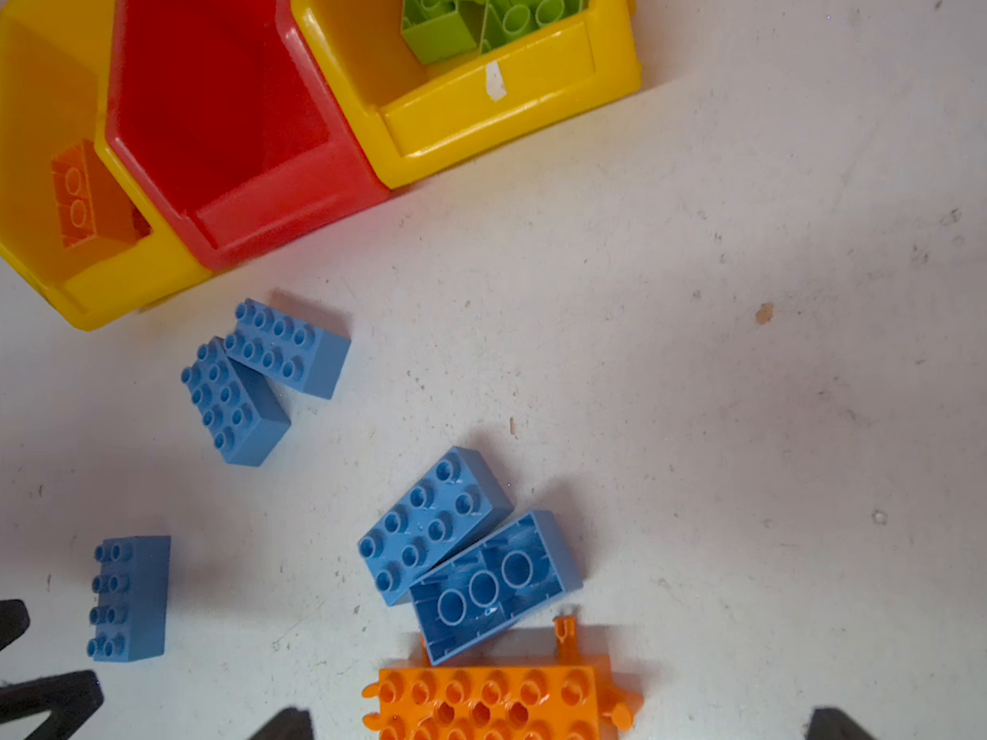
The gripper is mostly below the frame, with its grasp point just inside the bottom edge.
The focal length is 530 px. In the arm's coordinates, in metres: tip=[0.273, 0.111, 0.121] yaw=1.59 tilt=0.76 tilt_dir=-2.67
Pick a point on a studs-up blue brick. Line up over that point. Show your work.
Studs-up blue brick: at (453, 505)
Spot straight below the gripper: (678, 643)
Gap right in the image: about -0.085 m
Gap up in the image: about 0.048 m
Image right, in the arm's axes = (cos(yaw), sin(yaw)) = (cos(1.59), sin(1.59)) = (-0.019, 1.000)
Image up, in the arm's axes = (-sin(yaw), cos(yaw)) = (-1.000, -0.019)
Move = gap right * image right + gap up * image up = -0.085 * (-0.019, 1.000) + 0.048 * (-1.000, -0.019) = (-0.046, -0.086) m
Goal = tip + move = (0.273, 0.111) + (-0.046, -0.086) = (0.227, 0.025) m
Length of the move = sqrt((-0.046)^2 + (-0.086)^2) = 0.098 m
Lined up already (within 0.02 m)? 0.098 >= 0.02, so no
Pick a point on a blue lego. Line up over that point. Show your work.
Blue lego: at (238, 406)
Spot straight below the gripper: (678, 643)
Gap right in the image: about -0.217 m
Gap up in the image: about 0.097 m
Image right, in the arm's axes = (cos(yaw), sin(yaw)) = (cos(1.59), sin(1.59)) = (-0.019, 1.000)
Image up, in the arm's axes = (-sin(yaw), cos(yaw)) = (-1.000, -0.019)
Move = gap right * image right + gap up * image up = -0.217 * (-0.019, 1.000) + 0.097 * (-1.000, -0.019) = (-0.093, -0.219) m
Goal = tip + move = (0.273, 0.111) + (-0.093, -0.219) = (0.180, -0.108) m
Length of the move = sqrt((-0.093)^2 + (-0.219)^2) = 0.238 m
Lined up already (within 0.02 m)? 0.238 >= 0.02, so no
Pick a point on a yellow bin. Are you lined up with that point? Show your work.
Yellow bin: at (437, 113)
Spot straight below the gripper: (678, 643)
Gap right in the image: about -0.086 m
Gap up in the image: about 0.201 m
Image right, in the arm's axes = (cos(yaw), sin(yaw)) = (cos(1.59), sin(1.59)) = (-0.019, 1.000)
Image up, in the arm's axes = (-sin(yaw), cos(yaw)) = (-1.000, -0.019)
Move = gap right * image right + gap up * image up = -0.086 * (-0.019, 1.000) + 0.201 * (-1.000, -0.019) = (-0.199, -0.090) m
Goal = tip + move = (0.273, 0.111) + (-0.199, -0.090) = (0.074, 0.021) m
Length of the move = sqrt((-0.199)^2 + (-0.090)^2) = 0.218 m
Lined up (within 0.02 m)? 0.218 >= 0.02, so no
